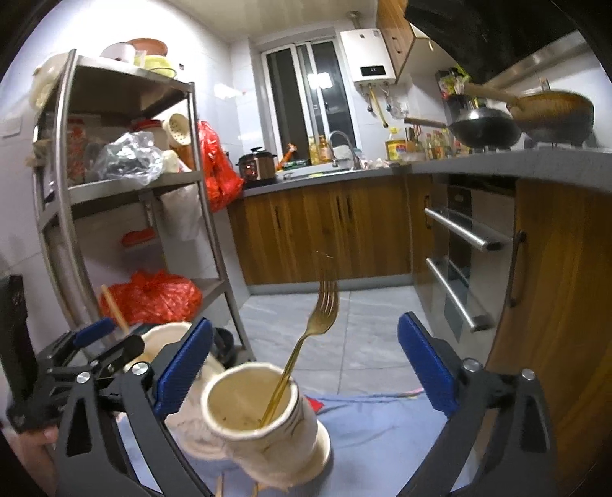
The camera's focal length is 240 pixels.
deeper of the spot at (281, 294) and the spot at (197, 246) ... the spot at (281, 294)
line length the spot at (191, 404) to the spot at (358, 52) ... 2.16 m
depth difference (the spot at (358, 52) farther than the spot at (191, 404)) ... 1.20 m
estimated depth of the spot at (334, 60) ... 1.65 m
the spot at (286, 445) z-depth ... 0.13 m
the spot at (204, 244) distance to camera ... 1.30 m
